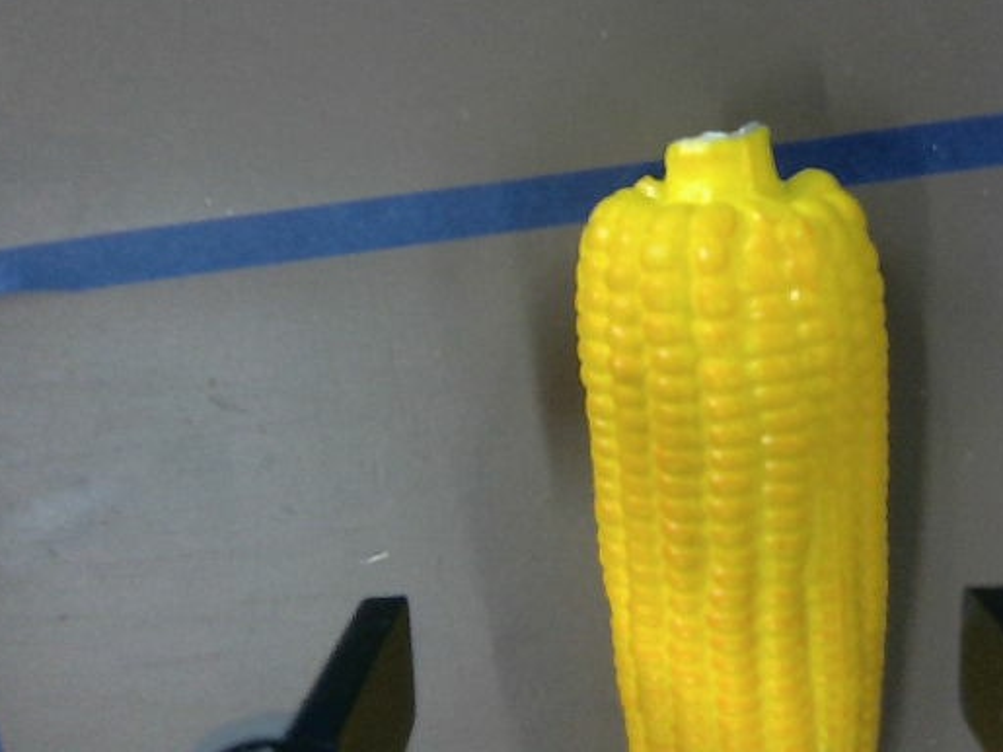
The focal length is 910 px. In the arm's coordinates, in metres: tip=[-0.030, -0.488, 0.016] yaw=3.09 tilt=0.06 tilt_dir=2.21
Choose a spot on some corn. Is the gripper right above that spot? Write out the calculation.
Corn: pixel (737, 404)
Going straight down, the gripper lands at: (681, 612)
Offset right in the image ≈ 0.008 m
Offset up in the image ≈ 0.043 m
Image right, in the arm's axes = (cos(yaw), sin(yaw)) = (cos(3.09), sin(3.09)) = (-0.999, 0.052)
Image up, in the arm's axes = (-sin(yaw), cos(yaw)) = (-0.052, -0.999)
Move = offset right × image right + offset up × image up = 0.008 × (-0.999, 0.052) + 0.043 × (-0.052, -0.999) = (-0.010, -0.043) m
Goal = tip + move = (-0.030, -0.488) + (-0.010, -0.043) = (-0.040, -0.531) m
Distance to move = √((-0.010)² + (-0.043)²) = 0.044 m
Lined up (within 0.02 m)? 0.044 ≥ 0.02, so no
